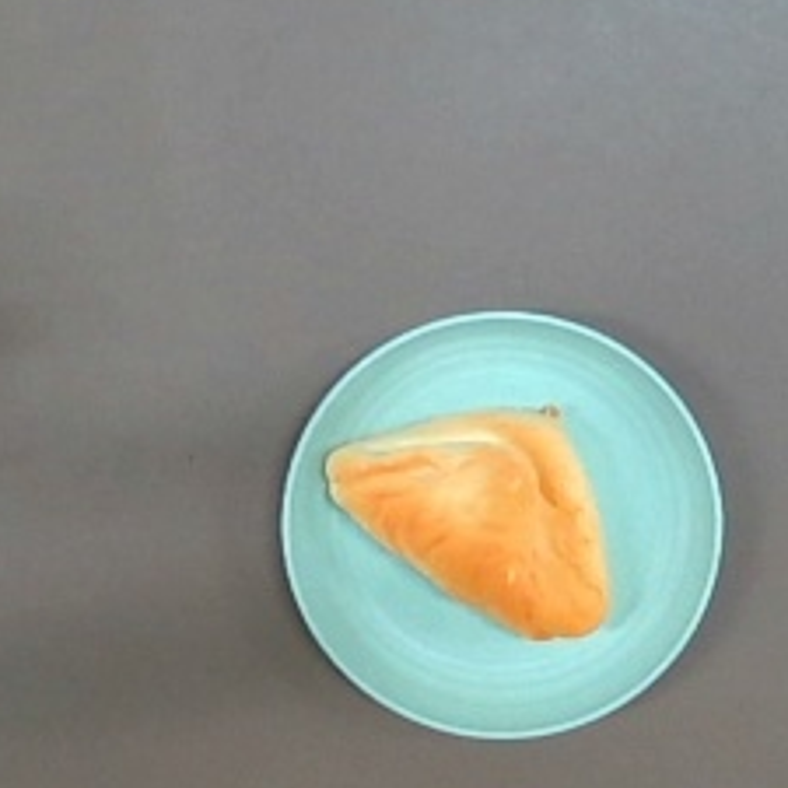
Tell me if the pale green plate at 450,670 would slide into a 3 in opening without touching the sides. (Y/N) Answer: N
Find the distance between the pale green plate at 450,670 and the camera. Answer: Roughly 25 in
